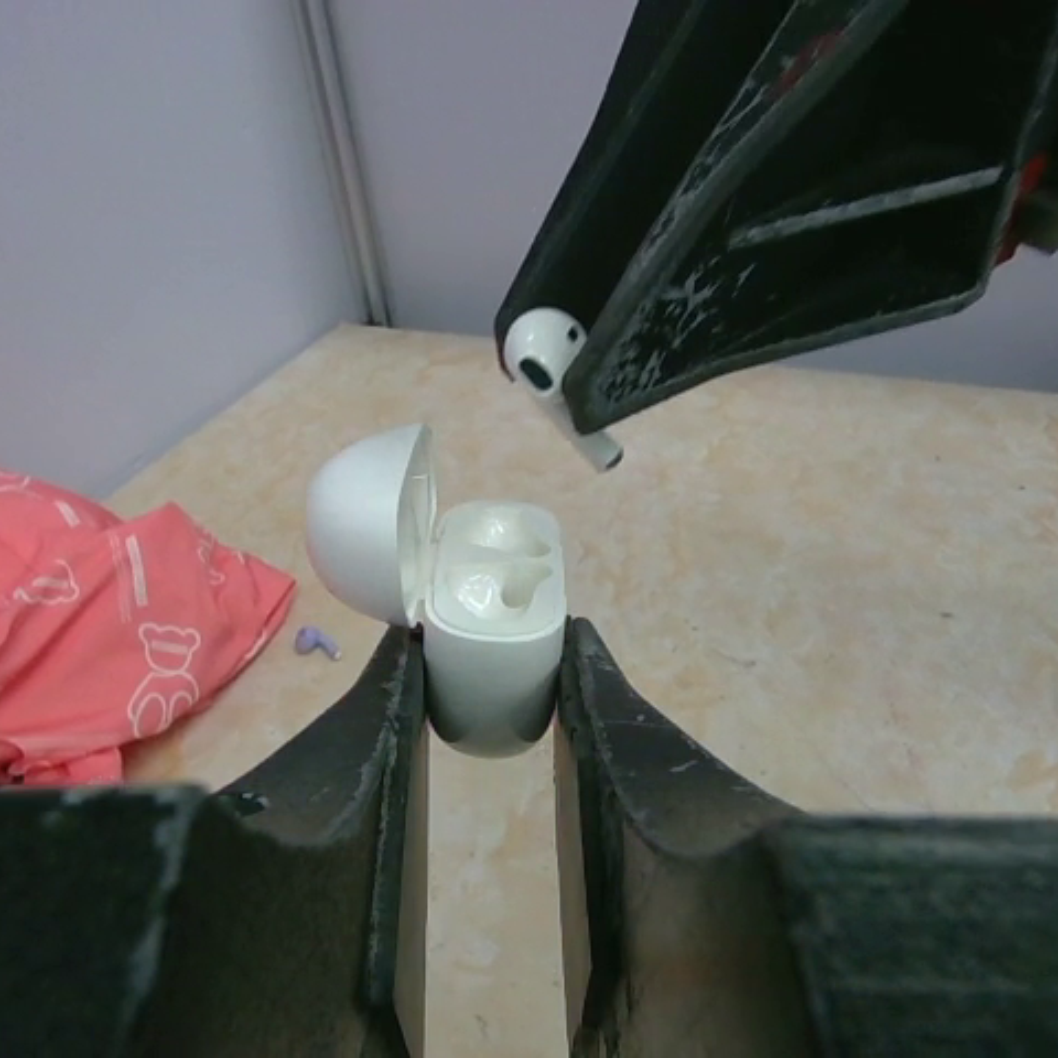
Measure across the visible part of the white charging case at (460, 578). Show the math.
Physical span ≈ 4.7 cm
Endpoints: (357, 442), (552, 700)
Span in the image = sqrt((552 - 357)^2 + (700 - 442)^2) = 323 px
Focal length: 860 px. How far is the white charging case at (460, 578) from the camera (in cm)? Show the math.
Distance = focal length * physical span / span in the image = 860 * 4.7 / 323 = 12.5 cm
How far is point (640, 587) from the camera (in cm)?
53.5
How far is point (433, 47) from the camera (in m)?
0.777
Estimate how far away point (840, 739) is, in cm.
42.7
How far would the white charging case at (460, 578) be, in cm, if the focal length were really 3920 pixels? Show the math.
Distance = focal length * physical span / span in the image = 3920 * 4.7 / 323 = 57.0 cm
